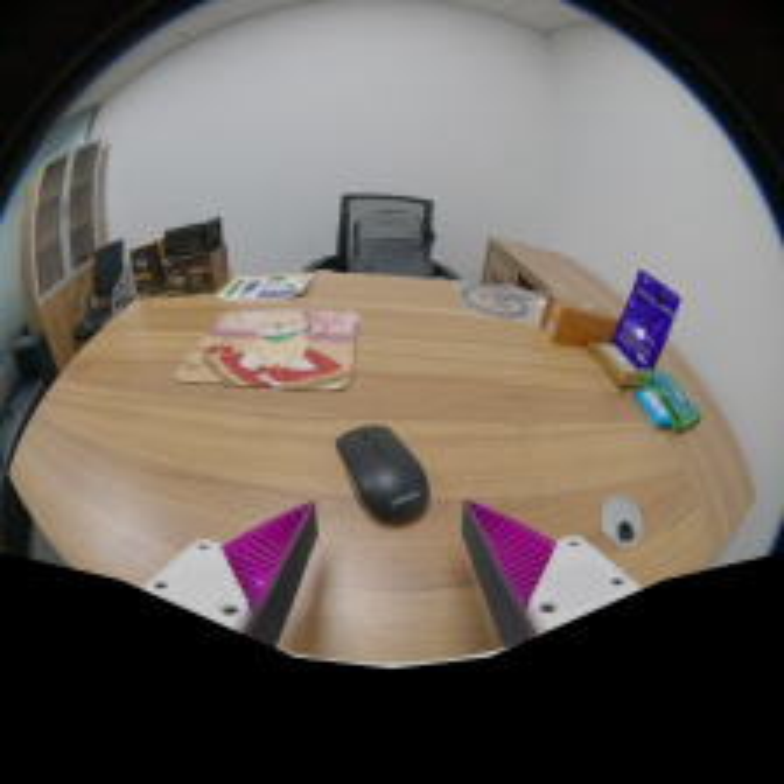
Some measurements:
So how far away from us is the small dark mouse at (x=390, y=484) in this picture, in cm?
The depth is 24.1 centimeters.
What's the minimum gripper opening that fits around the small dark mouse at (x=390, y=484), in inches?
My estimate is 2.1 inches.
